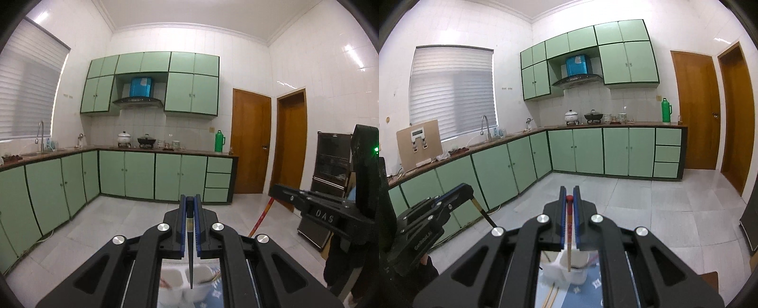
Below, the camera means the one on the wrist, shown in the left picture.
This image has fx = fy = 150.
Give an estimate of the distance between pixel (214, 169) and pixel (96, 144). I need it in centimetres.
227.6 cm.

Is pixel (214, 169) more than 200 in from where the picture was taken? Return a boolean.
False

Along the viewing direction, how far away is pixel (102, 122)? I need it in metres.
2.397 m.

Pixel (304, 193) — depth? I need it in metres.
0.118 m.

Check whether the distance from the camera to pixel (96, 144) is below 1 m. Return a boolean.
False

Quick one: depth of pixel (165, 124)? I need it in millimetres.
2494 mm.

